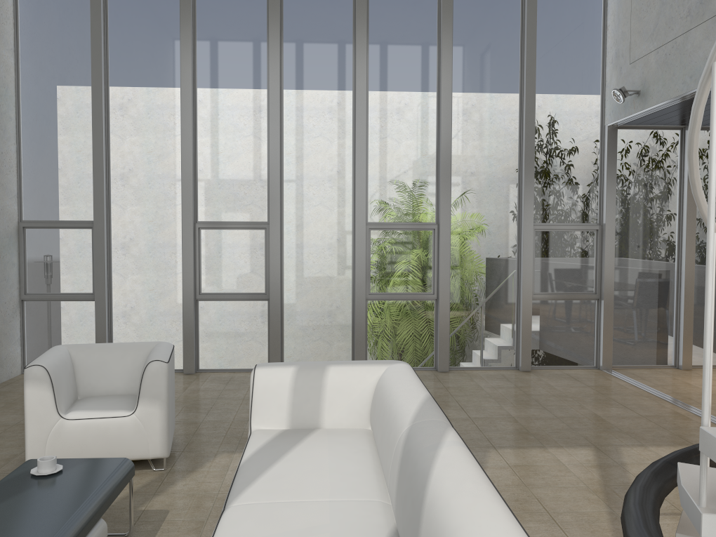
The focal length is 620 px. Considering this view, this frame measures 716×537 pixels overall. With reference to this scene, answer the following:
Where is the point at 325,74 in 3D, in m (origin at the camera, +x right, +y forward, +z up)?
(-0.35, 6.68, 2.08)

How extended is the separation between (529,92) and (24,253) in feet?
18.5

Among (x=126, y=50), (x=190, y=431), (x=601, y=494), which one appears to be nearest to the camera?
(x=601, y=494)

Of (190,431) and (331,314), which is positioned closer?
(190,431)

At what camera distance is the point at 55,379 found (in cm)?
373

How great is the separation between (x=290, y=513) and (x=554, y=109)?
5.72 m

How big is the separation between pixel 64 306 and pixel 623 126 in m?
6.37

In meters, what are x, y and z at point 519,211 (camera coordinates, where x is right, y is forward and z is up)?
(1.78, 6.86, 0.63)

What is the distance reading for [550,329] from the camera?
22.8 ft

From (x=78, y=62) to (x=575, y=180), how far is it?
548cm

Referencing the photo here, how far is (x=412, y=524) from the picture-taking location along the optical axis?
195 cm

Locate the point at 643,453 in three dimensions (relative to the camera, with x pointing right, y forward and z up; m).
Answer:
(1.93, 4.22, -1.26)

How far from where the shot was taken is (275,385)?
3561mm

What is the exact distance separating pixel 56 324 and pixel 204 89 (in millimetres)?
2964

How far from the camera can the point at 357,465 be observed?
2.91 m

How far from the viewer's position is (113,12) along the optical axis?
21.4ft

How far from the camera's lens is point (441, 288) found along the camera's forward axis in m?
6.74

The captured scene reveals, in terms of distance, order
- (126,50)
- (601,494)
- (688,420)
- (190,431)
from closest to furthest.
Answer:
(601,494), (190,431), (688,420), (126,50)

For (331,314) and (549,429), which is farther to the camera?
(331,314)

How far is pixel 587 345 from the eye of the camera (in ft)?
22.9

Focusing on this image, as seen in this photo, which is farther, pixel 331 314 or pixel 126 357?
pixel 331 314

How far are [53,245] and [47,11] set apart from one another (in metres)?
2.44

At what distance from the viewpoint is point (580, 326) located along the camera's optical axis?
6972mm
